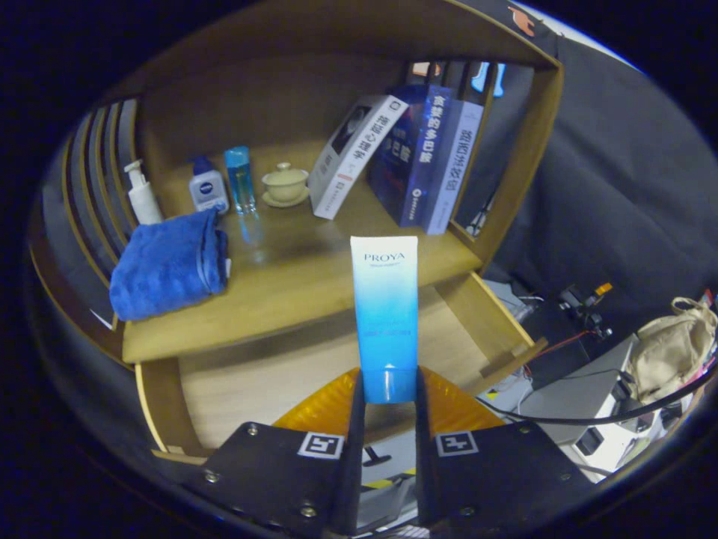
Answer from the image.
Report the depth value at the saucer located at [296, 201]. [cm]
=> Estimated at 41.0 cm.
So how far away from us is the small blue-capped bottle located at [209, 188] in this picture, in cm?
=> Close to 34.0 cm.
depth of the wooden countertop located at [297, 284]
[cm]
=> It's roughly 28.6 cm from the lens.
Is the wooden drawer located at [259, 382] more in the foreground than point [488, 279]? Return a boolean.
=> true
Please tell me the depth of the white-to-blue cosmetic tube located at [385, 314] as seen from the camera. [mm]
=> 135 mm.
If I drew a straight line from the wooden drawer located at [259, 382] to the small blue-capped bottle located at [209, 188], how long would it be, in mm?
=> Looks like 358 mm.
